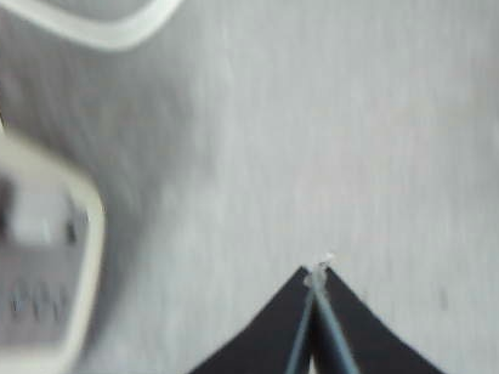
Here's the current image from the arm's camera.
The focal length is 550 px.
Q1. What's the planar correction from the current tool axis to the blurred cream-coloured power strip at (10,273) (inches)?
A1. left 6.1 in and down 2.9 in

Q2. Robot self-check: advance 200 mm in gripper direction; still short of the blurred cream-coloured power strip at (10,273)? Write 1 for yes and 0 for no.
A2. 0

